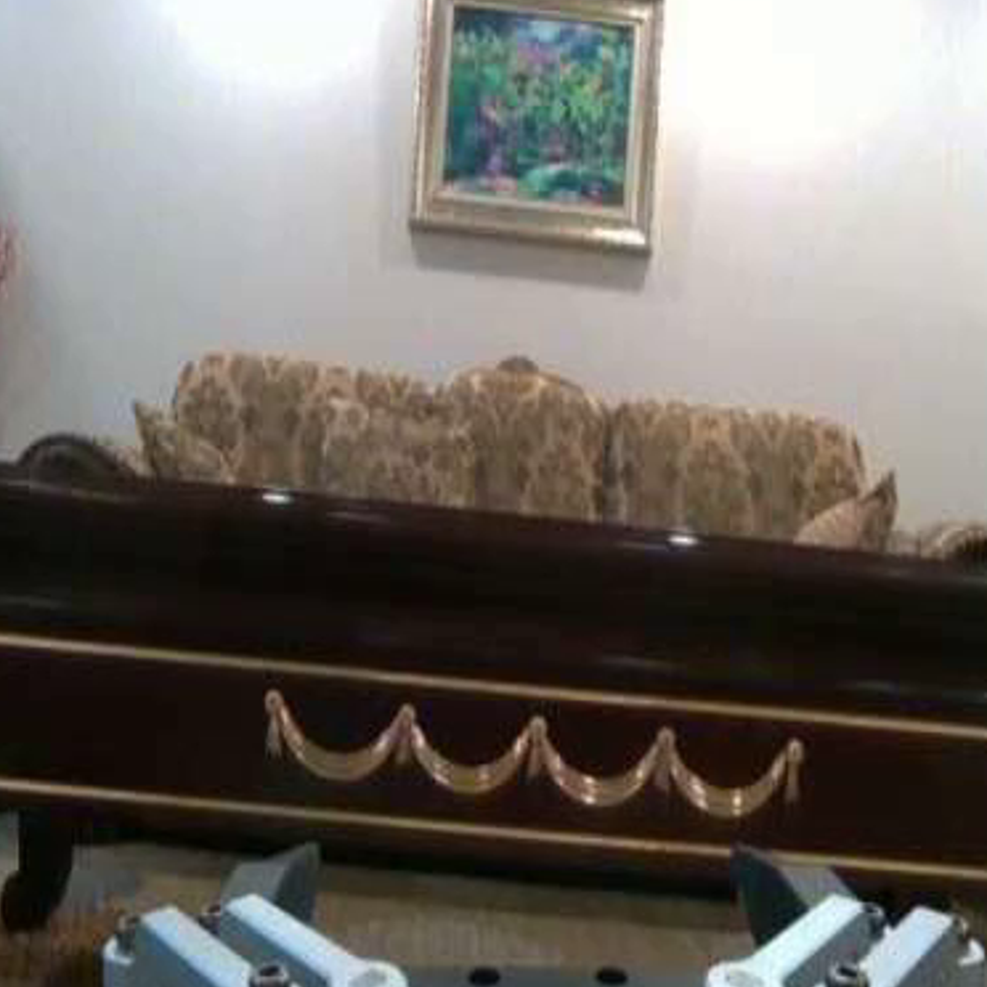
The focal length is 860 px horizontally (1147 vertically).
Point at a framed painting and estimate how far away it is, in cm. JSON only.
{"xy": [537, 75], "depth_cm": 280.7}
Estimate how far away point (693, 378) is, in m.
2.818
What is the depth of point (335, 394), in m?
2.461
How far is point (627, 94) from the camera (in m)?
2.811
